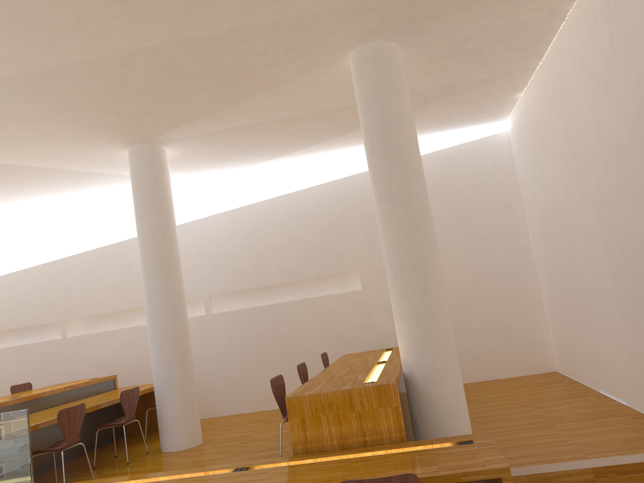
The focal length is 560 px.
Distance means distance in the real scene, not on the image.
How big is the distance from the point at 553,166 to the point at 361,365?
2.73 metres

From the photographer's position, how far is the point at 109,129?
18.4 feet

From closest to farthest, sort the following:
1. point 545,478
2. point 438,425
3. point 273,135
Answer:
point 545,478, point 438,425, point 273,135

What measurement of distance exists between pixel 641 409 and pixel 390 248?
2319mm

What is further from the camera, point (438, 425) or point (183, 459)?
point (183, 459)

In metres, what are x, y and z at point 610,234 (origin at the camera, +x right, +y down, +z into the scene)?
(2.23, -0.05, 4.31)

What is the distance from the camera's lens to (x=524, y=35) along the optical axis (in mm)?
4656

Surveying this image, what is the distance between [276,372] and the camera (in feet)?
24.5

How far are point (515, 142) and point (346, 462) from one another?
5022mm

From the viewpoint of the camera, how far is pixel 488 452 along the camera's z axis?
3.06 m

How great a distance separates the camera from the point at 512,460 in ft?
11.8

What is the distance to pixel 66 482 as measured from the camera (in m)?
5.00

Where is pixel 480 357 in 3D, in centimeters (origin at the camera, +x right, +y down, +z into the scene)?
(201, 147, 706)

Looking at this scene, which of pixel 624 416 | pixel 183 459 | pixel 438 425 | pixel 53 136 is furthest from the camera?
pixel 53 136

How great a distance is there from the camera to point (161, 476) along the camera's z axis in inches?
145

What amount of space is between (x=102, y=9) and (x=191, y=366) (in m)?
3.67

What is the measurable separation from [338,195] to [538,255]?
2.68m

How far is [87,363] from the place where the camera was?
794 cm

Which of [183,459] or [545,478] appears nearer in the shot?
[545,478]

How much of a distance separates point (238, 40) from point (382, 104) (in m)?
1.18

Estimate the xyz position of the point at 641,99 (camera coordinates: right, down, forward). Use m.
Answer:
(1.95, -0.87, 3.40)

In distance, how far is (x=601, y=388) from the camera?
5.25 meters
